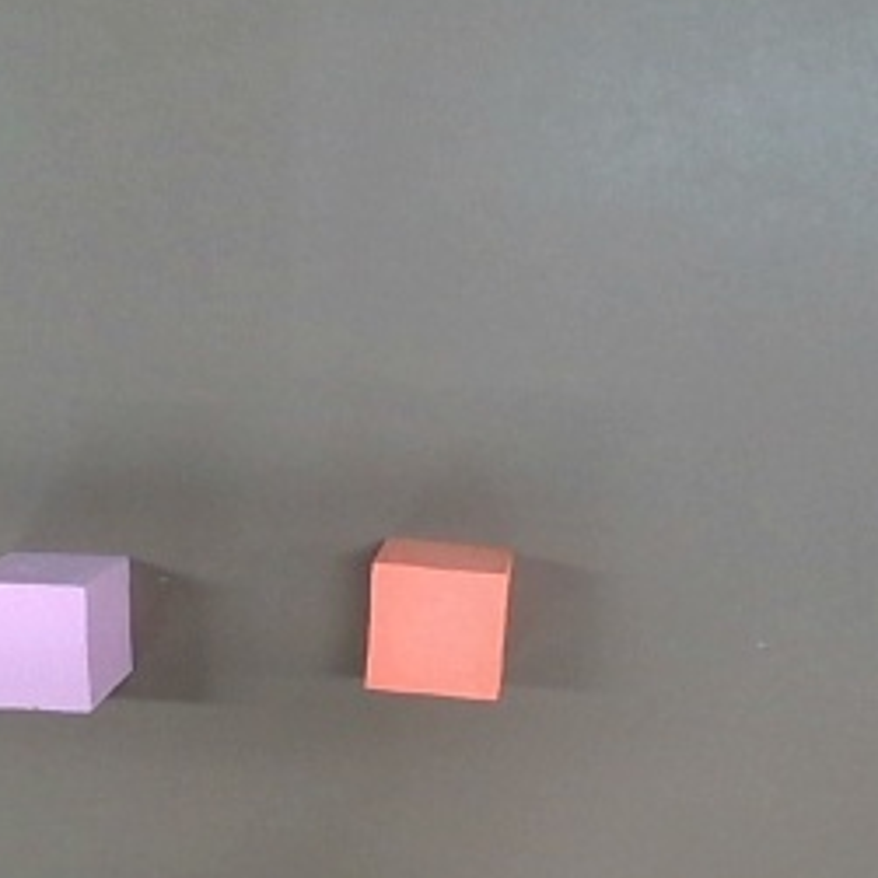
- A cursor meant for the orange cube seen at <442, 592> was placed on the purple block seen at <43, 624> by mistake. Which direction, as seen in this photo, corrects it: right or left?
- Right
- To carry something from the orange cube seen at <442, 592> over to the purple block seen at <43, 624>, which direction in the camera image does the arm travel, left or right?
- Left
